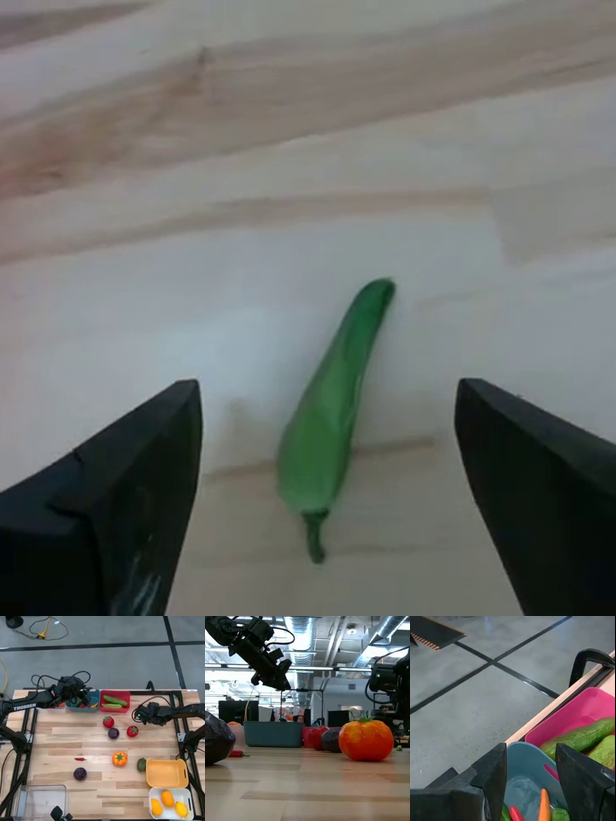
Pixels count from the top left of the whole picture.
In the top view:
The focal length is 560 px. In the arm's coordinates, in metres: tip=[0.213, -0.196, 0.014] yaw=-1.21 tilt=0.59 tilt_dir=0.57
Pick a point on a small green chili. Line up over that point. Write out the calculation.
Small green chili: pixel (348, 350)
Where the gripper would land: (333, 408)
Error right in the image ≈ 0.004 m
Error up in the image ≈ 0.013 m
Image right, in the arm's axes = (cos(yaw), sin(yaw)) = (cos(-1.21), sin(-1.21)) = (0.353, -0.936)
Image up, in the arm's axes = (-sin(yaw), cos(yaw)) = (0.936, 0.353)
Move = error right · image right + error up · image up = 0.004 · (0.353, -0.936) + 0.013 · (0.936, 0.353) = (0.014, 0.001) m
New position = tip + move = (0.213, -0.196) + (0.014, 0.001) = (0.227, -0.195) m
Distance to move = √(0.014² + 0.001²) = 0.014 m
Lined up before the move (within 0.02 m)? 0.014 < 0.02, so yes
